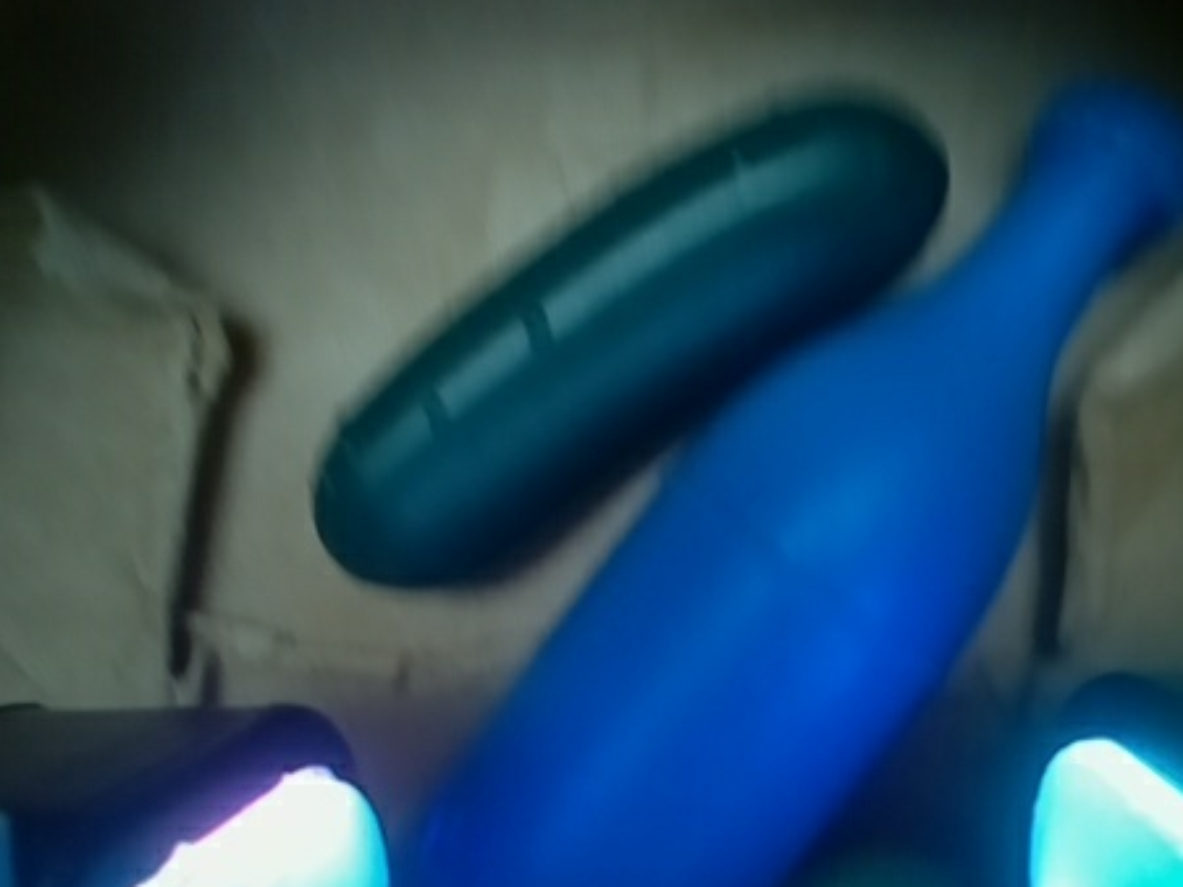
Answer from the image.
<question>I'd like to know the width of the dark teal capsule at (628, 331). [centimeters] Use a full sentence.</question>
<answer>To grasp the dark teal capsule at (628, 331), the gripper must open about 2 cm.</answer>
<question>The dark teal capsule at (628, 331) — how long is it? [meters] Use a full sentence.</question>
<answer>At its longest, the dark teal capsule at (628, 331) measures roughly 0.07 m.</answer>
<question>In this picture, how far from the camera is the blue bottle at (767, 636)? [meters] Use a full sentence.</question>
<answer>Seen from the camera, the blue bottle at (767, 636) lies at a depth of 0.07 m.</answer>
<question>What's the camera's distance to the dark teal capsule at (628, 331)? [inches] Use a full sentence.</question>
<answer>The depth of the dark teal capsule at (628, 331) is 3 in.</answer>
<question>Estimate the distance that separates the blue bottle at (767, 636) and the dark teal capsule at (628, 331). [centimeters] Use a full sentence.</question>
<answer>Measured in 3D, the distance from the blue bottle at (767, 636) to the dark teal capsule at (628, 331) is 3 cm.</answer>
